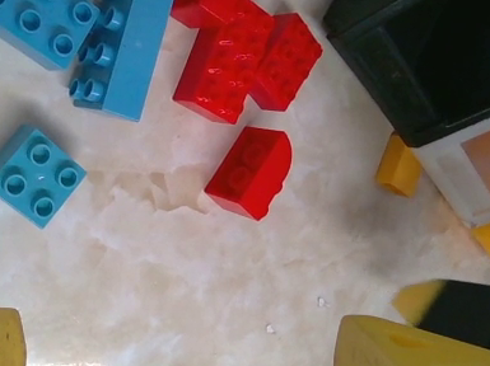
> I'm trying to figure out which is closer to the gripper's fingertips, the single red brick at 250,173 or the small blue brick at 32,176. Which is it?
The small blue brick.
> Which direction in the image should the orange-yellow brick at 399,165 move to be in line with the gripper? Say right or left.
Left.
> compared to the small blue brick at 32,176, is the orange-yellow brick at 399,165 closer to or farther from the camera?
Farther.
